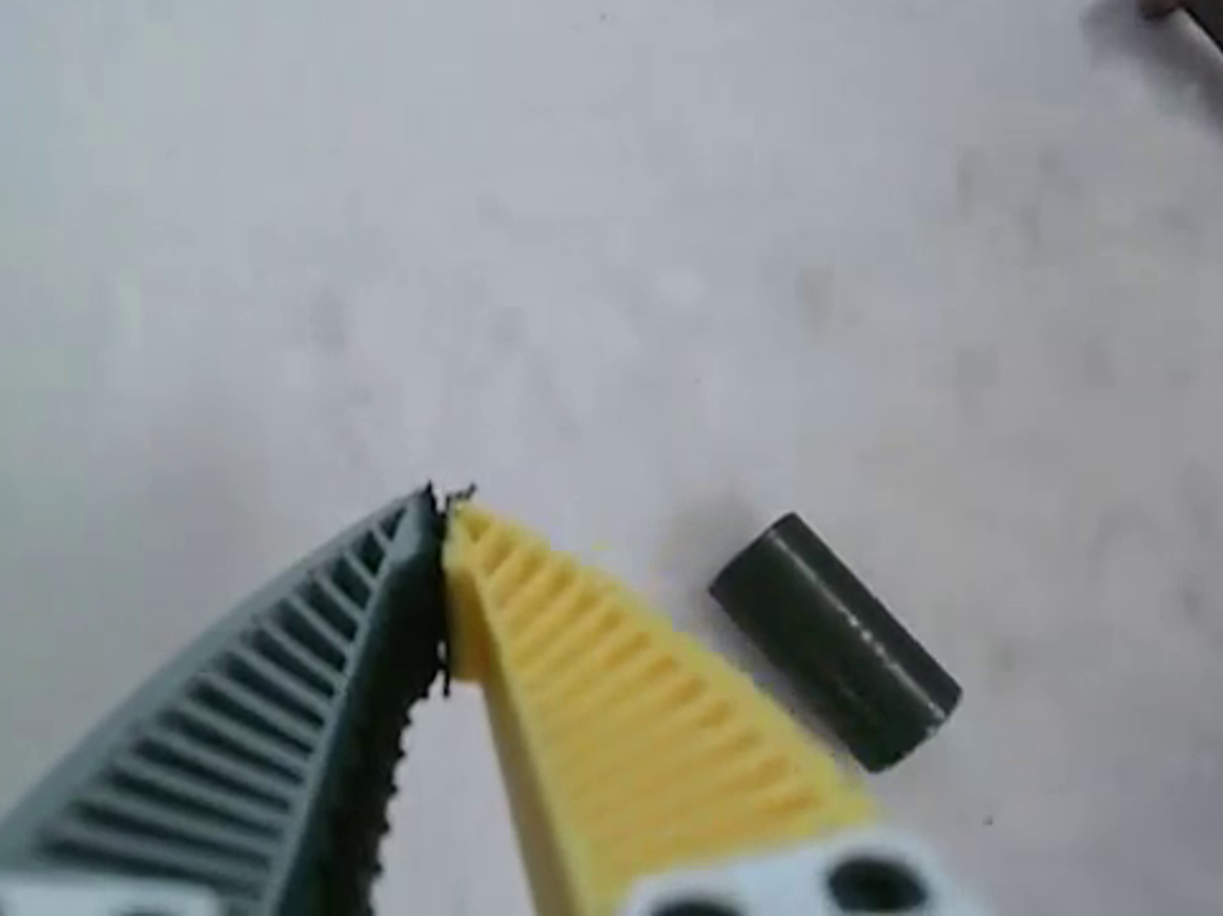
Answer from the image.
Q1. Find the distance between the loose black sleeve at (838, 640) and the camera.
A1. Roughly 16.0 centimetres

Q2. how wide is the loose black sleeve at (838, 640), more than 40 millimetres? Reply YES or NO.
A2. NO

